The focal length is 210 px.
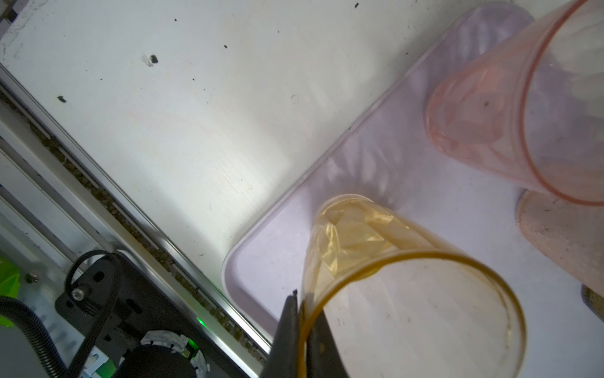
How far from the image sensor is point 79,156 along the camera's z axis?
0.166 m

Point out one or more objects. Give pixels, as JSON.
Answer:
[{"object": "amber glass", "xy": [408, 294]}]

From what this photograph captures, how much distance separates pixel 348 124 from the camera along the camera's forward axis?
0.152 m

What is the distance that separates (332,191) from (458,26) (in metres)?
0.128

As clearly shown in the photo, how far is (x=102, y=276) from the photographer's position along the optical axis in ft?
0.544

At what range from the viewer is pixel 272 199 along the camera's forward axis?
164 millimetres

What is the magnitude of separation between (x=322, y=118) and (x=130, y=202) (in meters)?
0.165

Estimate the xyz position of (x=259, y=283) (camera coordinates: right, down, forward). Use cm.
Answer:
(-3.4, 7.7, 17.6)

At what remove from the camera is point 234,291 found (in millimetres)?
171

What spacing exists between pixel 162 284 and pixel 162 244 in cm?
3.1

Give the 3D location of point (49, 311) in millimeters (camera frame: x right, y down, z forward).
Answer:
(-202, 96, 171)

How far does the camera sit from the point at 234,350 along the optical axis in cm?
19.8

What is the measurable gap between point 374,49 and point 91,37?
0.191 metres

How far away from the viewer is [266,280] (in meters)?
0.176

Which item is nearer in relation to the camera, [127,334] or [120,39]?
[120,39]

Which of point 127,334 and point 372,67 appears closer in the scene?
point 372,67

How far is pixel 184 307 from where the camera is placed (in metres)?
0.187
